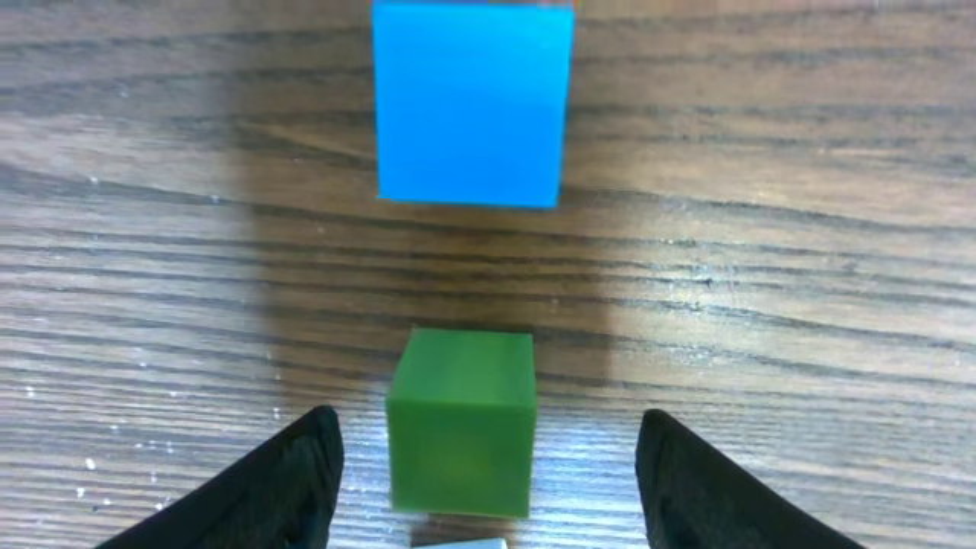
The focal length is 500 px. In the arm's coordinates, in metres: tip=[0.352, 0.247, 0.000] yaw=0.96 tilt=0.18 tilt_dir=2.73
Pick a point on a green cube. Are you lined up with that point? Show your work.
Green cube: pixel (462, 401)
Spot straight below the gripper: (487, 433)
Error right in the picture ~ -0.004 m
Error up in the picture ~ 0.014 m
Picture right, in the arm's axes = (cos(yaw), sin(yaw)) = (cos(0.96), sin(0.96)) = (0.574, 0.819)
Picture up, in the arm's axes = (-sin(yaw), cos(yaw)) = (-0.819, 0.574)
Move = error right * picture right + error up * picture up = -0.004 * (0.574, 0.819) + 0.014 * (-0.819, 0.574) = (-0.014, 0.005) m
New position = tip + move = (0.352, 0.247) + (-0.014, 0.005) = (0.338, 0.252) m
Length of the move = sqrt((-0.014)**2 + 0.005**2) = 0.015 m
Lined up (within 0.02 m)? 0.015 < 0.02, so yes
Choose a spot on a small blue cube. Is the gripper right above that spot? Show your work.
Small blue cube: pixel (473, 58)
Spot straight below the gripper: (487, 433)
Error right in the picture ~ -0.003 m
Error up in the picture ~ 0.067 m
Picture right, in the arm's axes = (cos(yaw), sin(yaw)) = (cos(0.96), sin(0.96)) = (0.574, 0.819)
Picture up, in the arm's axes = (-sin(yaw), cos(yaw)) = (-0.819, 0.574)
Move = error right * picture right + error up * picture up = -0.003 * (0.574, 0.819) + 0.067 * (-0.819, 0.574) = (-0.057, 0.036) m
New position = tip + move = (0.352, 0.247) + (-0.057, 0.036) = (0.295, 0.283) m
Length of the move = sqrt((-0.057)**2 + 0.036**2) = 0.067 m
Lined up (within 0.02 m)? 0.067 >= 0.02, so no
